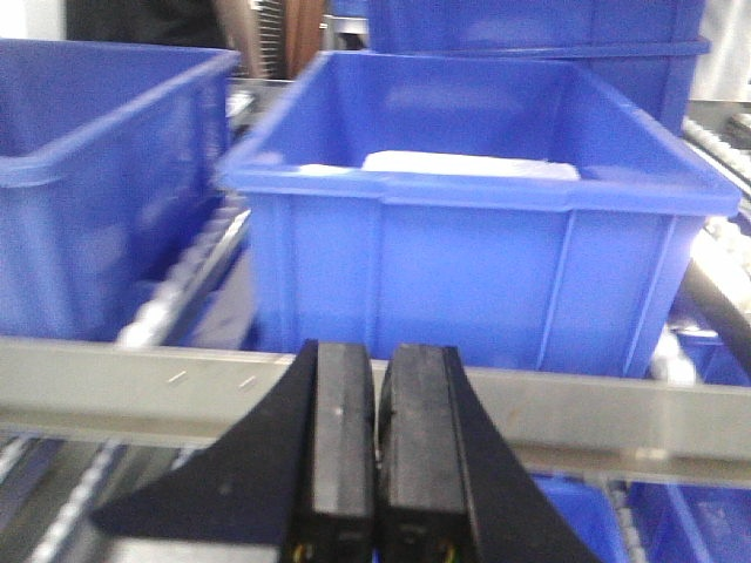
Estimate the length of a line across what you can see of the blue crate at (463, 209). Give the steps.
True size ≈ 32.4 cm
Opposite edges: (242, 193), (700, 228)
Apparent size = sqrt((700 - 242)^2 + (228 - 193)^2) = 459 px
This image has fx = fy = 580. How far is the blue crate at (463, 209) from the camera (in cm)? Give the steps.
Depth = focal length * true size / apparent size = 580 * 32.4 / 459 = 40.9 cm
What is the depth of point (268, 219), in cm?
42.6
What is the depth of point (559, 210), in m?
0.385
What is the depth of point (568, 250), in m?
0.415
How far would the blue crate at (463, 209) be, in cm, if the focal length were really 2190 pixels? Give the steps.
Depth = focal length * true size / apparent size = 2190 * 32.4 / 459 = 154.6 cm
